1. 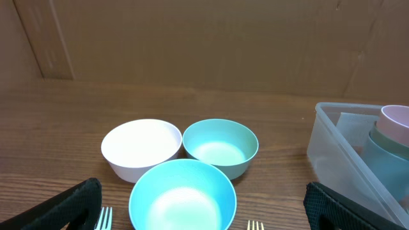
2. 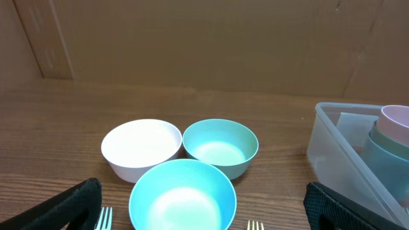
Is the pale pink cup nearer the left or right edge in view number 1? right
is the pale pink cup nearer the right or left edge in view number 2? right
